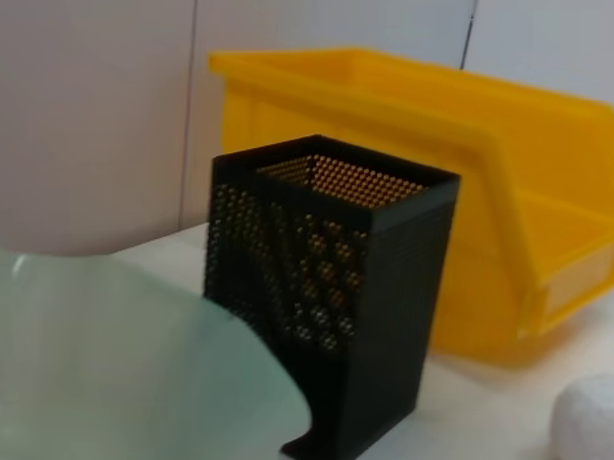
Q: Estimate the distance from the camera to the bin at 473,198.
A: 37.2 centimeters
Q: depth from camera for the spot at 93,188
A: 46.4 centimeters
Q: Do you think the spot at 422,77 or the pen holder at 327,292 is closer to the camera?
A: the pen holder at 327,292
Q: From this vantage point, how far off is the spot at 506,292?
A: 37.0 centimeters
